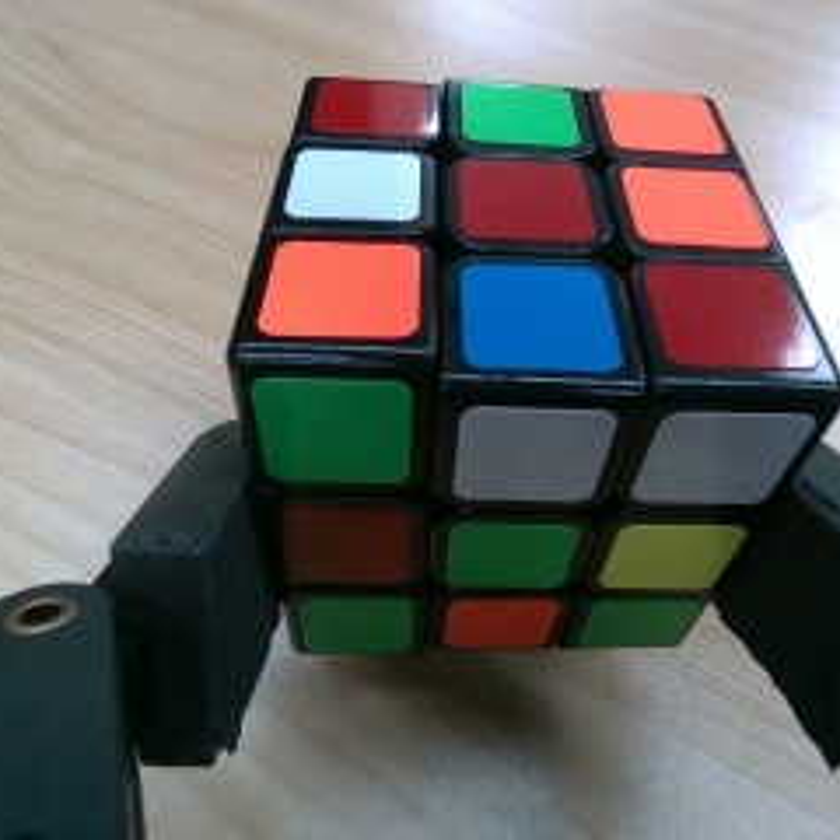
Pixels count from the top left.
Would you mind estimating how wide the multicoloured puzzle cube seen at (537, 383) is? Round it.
It's about 0.05 meters across.
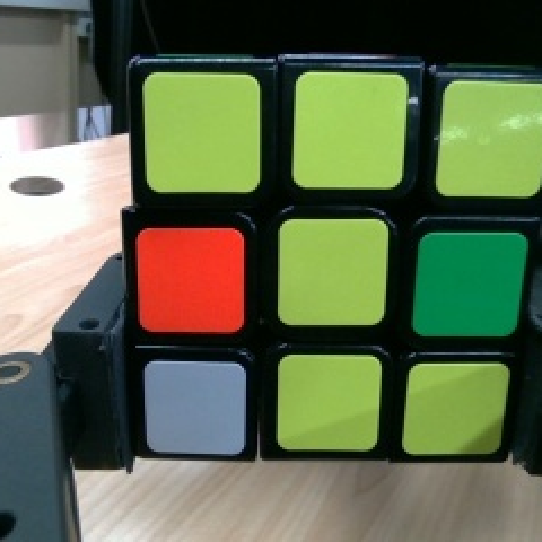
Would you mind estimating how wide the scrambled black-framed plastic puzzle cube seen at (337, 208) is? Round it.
It's about 0.06 meters across.
